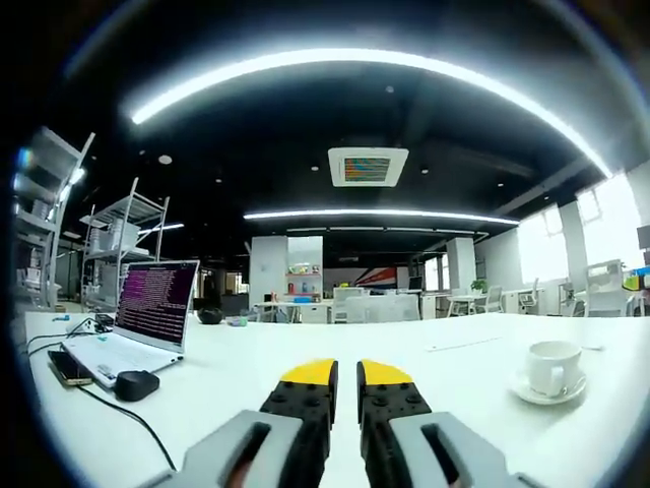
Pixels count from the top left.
Find the depth of the white table @ (406, 356).
A. 0.5 meters B. 0.2 meters C. 1.1 meters

A

depth of the spot at (364, 90)
A. 1.5 meters B. 0.7 meters

A

Identify the one closer to the camera: the spot at (517, 296) or the spot at (436, 390).
A. the spot at (436, 390) B. the spot at (517, 296)

A

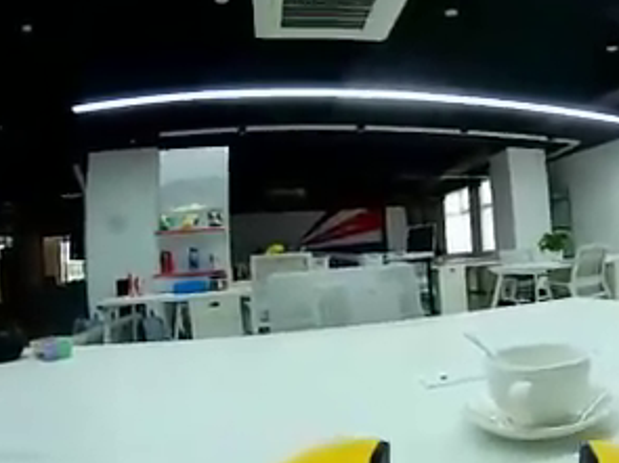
Find the depth of the white table @ (187, 436).
A. 0.3 meters B. 0.4 meters

B

depth of the white saucer @ (538, 420)
A. 0.8 meters B. 0.2 meters C. 0.5 meters D. 0.3 meters

D

Identify the one closer to the camera: the spot at (544, 279) or the spot at (196, 120).
A. the spot at (544, 279) B. the spot at (196, 120)

A

